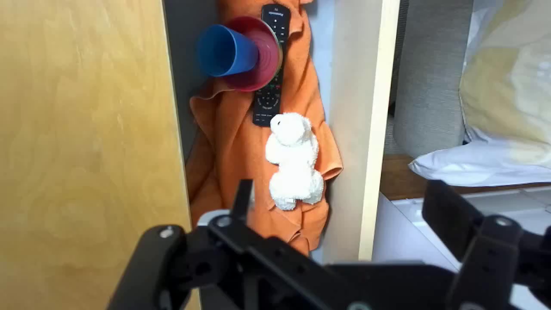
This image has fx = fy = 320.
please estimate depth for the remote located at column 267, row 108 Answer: Around 598 mm.
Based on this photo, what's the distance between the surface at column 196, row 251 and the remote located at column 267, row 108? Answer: Somewhere around 503 mm.
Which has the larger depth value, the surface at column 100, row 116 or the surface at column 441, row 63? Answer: The surface at column 441, row 63 is the farther one.
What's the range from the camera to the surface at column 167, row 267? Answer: The surface at column 167, row 267 sits about 92 mm away.
